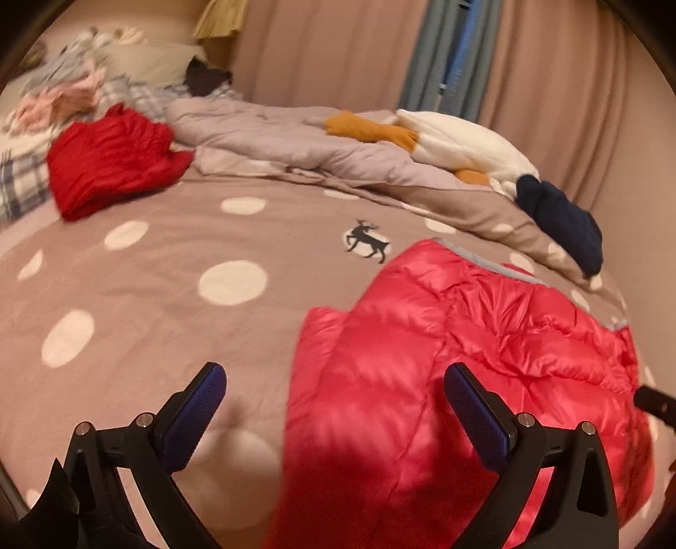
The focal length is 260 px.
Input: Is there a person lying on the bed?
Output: No, nobody is lying on the bed.
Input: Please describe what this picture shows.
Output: A two-fingered gripper is held over a bed with a spotted cover, where a shiny red quilted garment lies in front and other clothes and bedding are scattered behind it, near some curtains.
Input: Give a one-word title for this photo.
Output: Laundry
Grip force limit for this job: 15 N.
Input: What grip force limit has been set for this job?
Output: 15 N
Input: Which is the more distant of the shiny pink-red puffer jacket seen at (486, 360) and the rumpled grey quilt seen at (275, 142)?
Output: The rumpled grey quilt
